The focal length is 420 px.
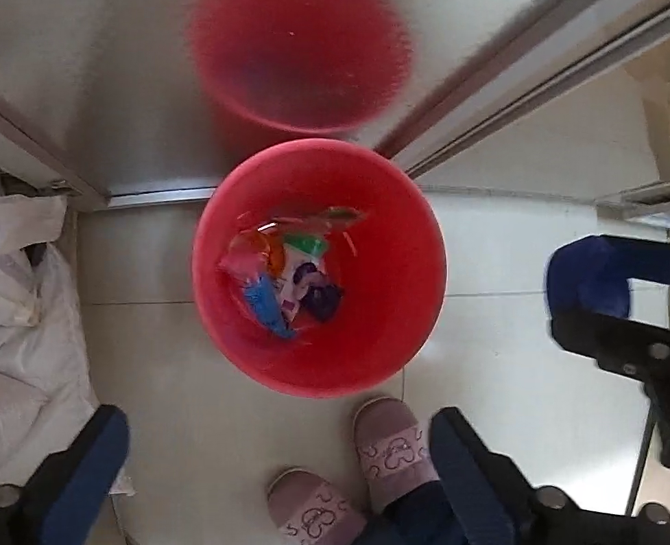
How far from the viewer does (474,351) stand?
63.4 centimetres

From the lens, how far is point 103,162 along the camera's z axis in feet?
1.075

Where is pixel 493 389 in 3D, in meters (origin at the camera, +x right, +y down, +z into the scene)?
(0.267, 0.187, 0.642)

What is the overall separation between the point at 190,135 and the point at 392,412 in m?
0.430

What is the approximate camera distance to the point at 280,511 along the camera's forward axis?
47.8 cm

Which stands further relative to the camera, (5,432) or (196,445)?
(196,445)

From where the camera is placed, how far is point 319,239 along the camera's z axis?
49.1 centimetres

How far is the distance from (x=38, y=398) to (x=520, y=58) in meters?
0.508

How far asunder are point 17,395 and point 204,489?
0.999ft

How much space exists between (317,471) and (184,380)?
0.763 feet

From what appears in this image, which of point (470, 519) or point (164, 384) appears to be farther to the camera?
point (164, 384)

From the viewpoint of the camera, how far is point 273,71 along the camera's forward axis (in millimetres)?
224

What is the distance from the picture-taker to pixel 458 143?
1.264 ft

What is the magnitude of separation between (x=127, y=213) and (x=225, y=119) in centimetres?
30.2

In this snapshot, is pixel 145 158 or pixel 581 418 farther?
pixel 581 418

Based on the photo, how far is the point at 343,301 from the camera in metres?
0.510

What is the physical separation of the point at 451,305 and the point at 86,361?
1.666 ft

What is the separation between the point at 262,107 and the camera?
0.896ft

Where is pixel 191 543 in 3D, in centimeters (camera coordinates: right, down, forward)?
(-20.1, 40.6, 50.4)

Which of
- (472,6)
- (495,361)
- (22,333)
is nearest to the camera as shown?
(472,6)

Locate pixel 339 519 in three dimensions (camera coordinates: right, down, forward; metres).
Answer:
(0.015, 0.314, 0.473)

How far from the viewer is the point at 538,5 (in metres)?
0.155

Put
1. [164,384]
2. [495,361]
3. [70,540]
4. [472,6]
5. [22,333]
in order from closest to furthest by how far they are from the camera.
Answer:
[70,540] < [472,6] < [22,333] < [164,384] < [495,361]
